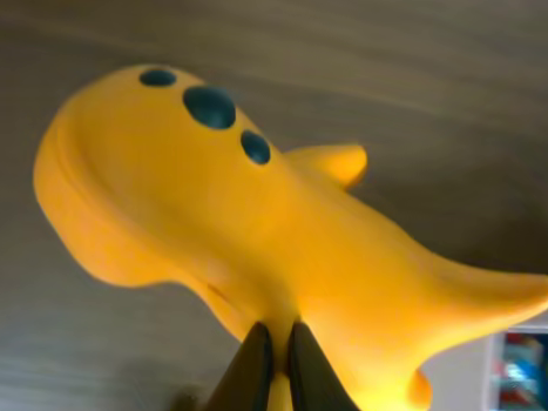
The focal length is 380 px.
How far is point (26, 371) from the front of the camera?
290mm

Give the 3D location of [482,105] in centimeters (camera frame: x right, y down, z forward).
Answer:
(17.8, -8.5, 31.8)

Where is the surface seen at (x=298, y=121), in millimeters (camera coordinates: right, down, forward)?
(20, -68, 307)

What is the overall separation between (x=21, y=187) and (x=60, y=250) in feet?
0.185

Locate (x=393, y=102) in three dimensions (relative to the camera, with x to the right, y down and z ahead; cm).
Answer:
(9.9, -8.5, 31.3)

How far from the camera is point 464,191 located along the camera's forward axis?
0.315 metres

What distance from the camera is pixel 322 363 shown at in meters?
0.071

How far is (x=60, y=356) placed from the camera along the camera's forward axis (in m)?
0.292

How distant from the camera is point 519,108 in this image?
320 millimetres

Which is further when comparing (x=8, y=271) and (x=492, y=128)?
(x=492, y=128)

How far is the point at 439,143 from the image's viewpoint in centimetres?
31.5

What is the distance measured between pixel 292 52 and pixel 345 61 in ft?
0.144

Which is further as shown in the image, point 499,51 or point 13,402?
point 499,51

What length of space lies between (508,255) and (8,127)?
41.5 cm

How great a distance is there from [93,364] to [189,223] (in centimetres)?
26.3

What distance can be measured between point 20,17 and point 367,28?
10.71 inches

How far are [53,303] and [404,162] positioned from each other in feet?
0.976

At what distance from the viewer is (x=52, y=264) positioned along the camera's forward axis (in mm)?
293

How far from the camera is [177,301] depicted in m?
0.298

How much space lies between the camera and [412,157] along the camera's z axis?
31.3 cm
